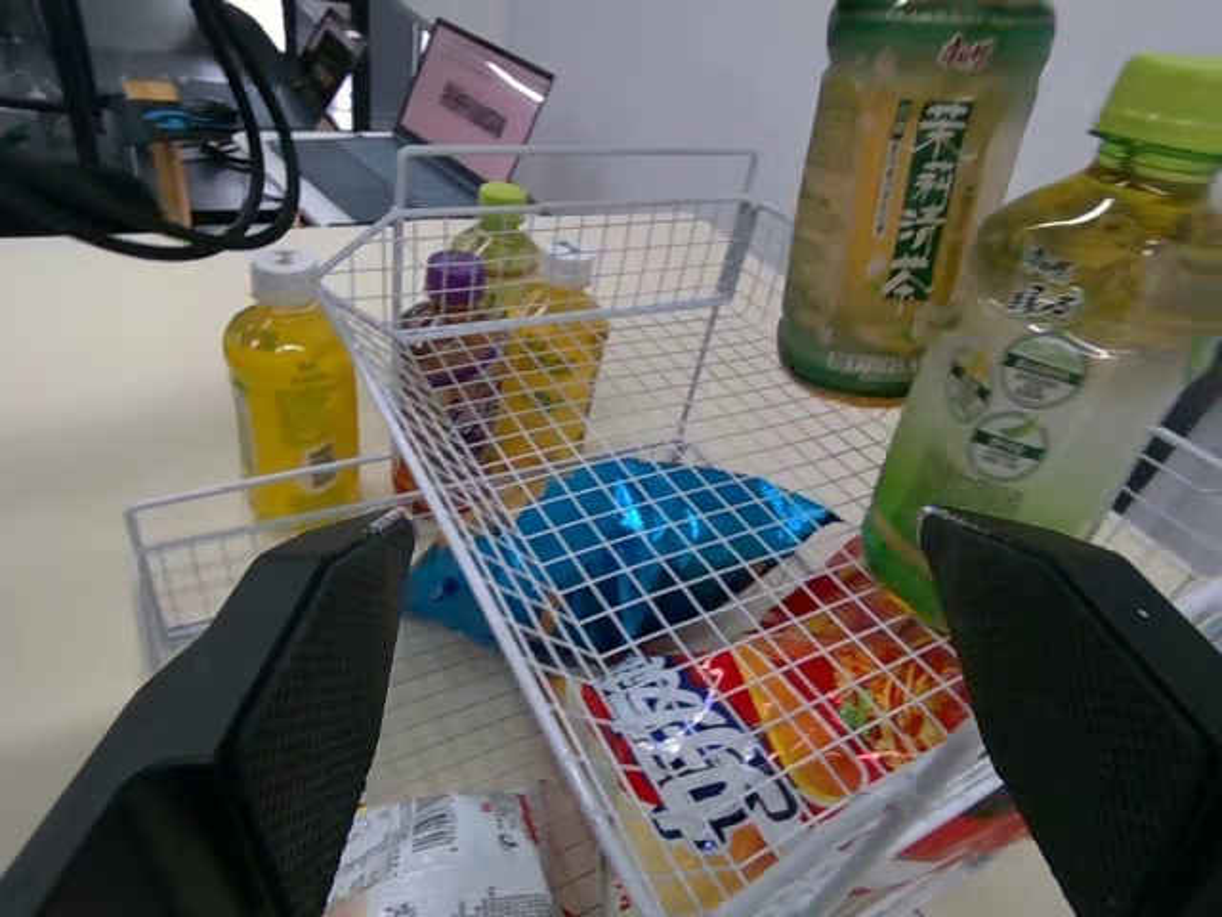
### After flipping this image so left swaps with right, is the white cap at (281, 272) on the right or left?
right

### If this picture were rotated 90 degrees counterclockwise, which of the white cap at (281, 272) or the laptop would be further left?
the laptop

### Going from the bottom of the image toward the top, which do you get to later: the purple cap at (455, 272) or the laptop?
the laptop

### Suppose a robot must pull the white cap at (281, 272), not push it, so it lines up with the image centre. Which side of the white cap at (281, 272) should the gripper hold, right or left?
right

